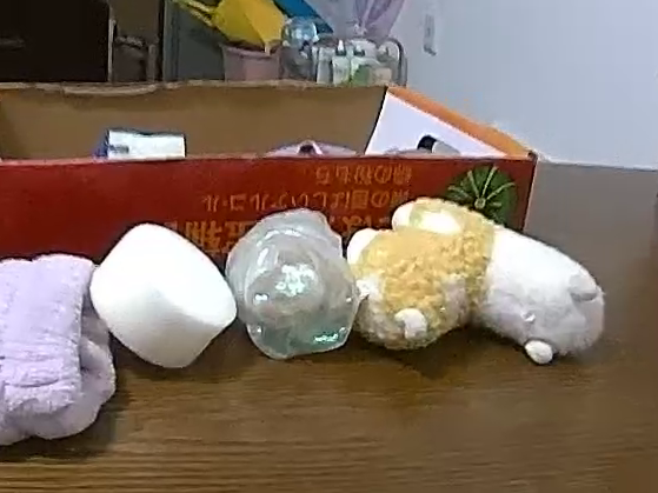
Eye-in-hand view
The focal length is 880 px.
[request] If detections are sorted by top-left-origin y in descending order, which comes first, the yellow-and-white plush animal or the purple fuzzy sock at pixel column 26, row 366?
[reply] The purple fuzzy sock
[request] If you index the photo as a matrix with rows counted from the top, does the yellow-and-white plush animal sit in a later row than the purple fuzzy sock at pixel column 26, row 366?
[reply] No
[request] Turn the picture a quarter turn counterclockwise: would the white foam ball be below or above the yellow-and-white plush animal?
[reply] Below
[request] To find the white foam ball in the image after spotting the purple fuzzy sock at pixel column 26, row 366, should I look right or left?
[reply] Right
[request] Hauling the yellow-and-white plush animal over to the purple fuzzy sock at pixel column 26, row 366, which side of the yellow-and-white plush animal is the trailing side, left or right?
[reply] Right
